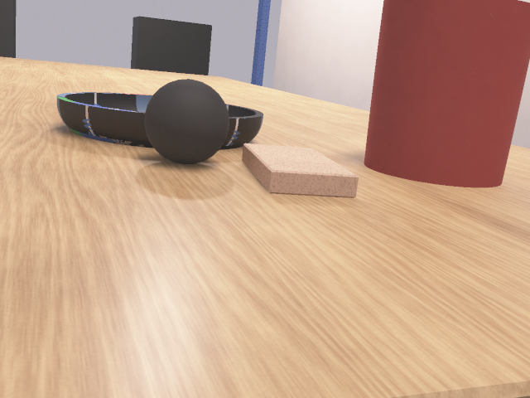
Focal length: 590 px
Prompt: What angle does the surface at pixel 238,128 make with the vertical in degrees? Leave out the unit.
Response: 9

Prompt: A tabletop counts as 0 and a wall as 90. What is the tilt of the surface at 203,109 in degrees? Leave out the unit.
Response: 64

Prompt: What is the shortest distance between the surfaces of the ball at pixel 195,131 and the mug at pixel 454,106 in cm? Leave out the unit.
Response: 9.1

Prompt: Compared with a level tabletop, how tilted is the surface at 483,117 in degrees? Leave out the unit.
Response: 89

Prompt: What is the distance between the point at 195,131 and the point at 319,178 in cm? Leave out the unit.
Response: 6.5

